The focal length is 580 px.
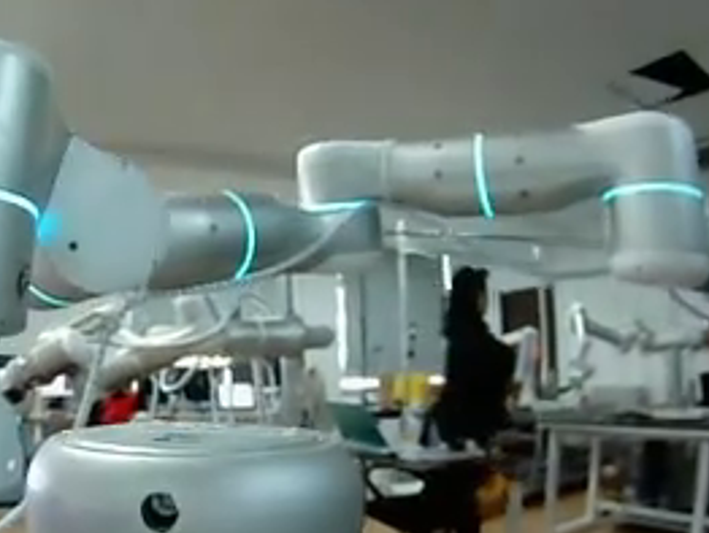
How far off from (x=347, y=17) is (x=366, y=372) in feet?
10.61

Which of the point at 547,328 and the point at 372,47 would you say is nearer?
the point at 372,47

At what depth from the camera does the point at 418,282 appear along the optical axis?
17.468 ft

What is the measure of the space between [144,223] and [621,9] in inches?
112.09

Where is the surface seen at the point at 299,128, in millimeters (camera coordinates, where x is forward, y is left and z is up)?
(3780, 340, 930)

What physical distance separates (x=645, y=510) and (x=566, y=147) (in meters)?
3.48

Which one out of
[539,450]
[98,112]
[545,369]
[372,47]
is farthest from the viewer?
[545,369]

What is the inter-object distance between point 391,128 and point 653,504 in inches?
120.82

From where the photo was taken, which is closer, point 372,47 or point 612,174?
point 612,174

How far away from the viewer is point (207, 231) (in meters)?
0.52

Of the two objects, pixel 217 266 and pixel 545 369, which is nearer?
pixel 217 266

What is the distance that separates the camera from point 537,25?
8.713ft

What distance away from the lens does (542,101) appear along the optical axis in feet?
11.47

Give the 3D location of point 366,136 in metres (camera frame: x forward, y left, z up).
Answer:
(3.970, -0.112, 0.908)

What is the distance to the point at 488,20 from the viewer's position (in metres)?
2.62

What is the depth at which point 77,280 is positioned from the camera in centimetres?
35.8

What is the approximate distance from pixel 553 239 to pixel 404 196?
4.75 meters

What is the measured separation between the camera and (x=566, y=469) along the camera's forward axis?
168.93 inches

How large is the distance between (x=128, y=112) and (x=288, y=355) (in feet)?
6.90

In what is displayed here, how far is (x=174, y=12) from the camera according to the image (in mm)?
2370

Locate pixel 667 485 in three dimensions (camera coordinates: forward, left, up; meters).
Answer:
(3.202, -2.164, -1.293)

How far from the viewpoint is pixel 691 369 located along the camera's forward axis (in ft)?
12.21

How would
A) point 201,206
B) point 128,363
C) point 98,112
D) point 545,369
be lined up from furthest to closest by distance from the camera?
point 545,369, point 98,112, point 128,363, point 201,206
